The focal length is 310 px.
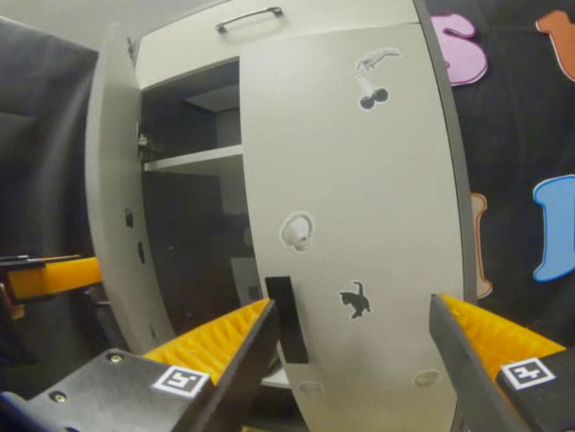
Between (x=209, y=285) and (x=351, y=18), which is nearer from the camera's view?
(x=351, y=18)

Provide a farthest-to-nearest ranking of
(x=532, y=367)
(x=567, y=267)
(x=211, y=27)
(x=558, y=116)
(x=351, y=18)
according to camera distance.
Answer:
1. (x=567, y=267)
2. (x=558, y=116)
3. (x=211, y=27)
4. (x=351, y=18)
5. (x=532, y=367)

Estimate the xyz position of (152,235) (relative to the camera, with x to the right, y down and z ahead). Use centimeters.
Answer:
(-23.6, 4.5, 49.0)

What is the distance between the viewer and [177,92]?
0.48 metres

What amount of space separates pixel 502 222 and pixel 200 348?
0.70 m

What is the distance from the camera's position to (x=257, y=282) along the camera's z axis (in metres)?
0.74

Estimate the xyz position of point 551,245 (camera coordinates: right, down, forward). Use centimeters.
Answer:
(62.0, 11.0, 52.1)

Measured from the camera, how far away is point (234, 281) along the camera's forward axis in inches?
29.54

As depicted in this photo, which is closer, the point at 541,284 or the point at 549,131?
the point at 549,131

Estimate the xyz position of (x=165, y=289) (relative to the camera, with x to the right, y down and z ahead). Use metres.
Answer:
(-0.222, 0.153, 0.501)

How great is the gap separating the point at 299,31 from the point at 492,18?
22.02 inches

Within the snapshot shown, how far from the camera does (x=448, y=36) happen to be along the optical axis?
519 millimetres

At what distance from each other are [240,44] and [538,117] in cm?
65.2

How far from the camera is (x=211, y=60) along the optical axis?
396 millimetres

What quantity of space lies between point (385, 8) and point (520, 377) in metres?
0.45

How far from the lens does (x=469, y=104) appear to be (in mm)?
542

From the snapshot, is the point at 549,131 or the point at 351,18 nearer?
the point at 351,18

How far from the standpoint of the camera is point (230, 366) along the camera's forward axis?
98 mm

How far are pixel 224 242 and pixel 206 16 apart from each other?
55.0cm

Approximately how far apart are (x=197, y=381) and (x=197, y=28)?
0.53 meters

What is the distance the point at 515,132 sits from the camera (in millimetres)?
509

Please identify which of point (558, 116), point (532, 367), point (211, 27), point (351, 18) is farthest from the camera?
point (558, 116)

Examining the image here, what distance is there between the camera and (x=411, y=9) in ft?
0.94
